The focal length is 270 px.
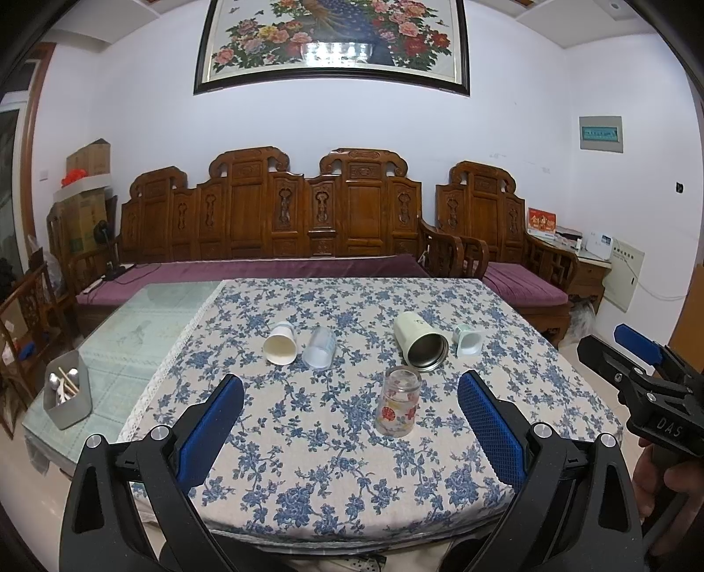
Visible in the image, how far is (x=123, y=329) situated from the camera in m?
0.594

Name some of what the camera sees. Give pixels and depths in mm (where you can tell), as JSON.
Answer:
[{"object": "grey utensil holder", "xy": [67, 396]}, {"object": "white paper cup", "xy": [280, 342], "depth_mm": 522}, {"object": "small pale green cup", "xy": [467, 340], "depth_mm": 566}, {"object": "carved wooden sofa", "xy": [308, 220], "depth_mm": 1529}, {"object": "clear plastic cup", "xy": [319, 347]}, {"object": "cream steel-lined mug", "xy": [419, 340]}]

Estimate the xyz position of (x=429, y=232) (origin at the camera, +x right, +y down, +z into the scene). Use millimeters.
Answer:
(413, -353, 1374)

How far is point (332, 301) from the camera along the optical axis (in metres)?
0.797

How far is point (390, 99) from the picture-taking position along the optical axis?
131.9 cm

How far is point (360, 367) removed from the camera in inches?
21.24

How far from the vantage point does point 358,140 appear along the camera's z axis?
56.26 inches

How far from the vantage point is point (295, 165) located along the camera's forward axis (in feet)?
4.822

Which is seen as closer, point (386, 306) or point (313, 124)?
point (386, 306)

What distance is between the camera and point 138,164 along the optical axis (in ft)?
4.307

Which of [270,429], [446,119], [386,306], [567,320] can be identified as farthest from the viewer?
[446,119]

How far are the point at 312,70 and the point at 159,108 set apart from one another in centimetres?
109.9

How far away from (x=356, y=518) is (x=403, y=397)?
181 mm

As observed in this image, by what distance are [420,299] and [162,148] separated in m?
1.899

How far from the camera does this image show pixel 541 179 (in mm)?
1512

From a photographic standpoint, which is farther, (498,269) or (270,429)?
(498,269)

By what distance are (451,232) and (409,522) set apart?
1.628 meters

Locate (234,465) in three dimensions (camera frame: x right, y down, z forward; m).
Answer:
(-0.171, 0.243, 0.314)
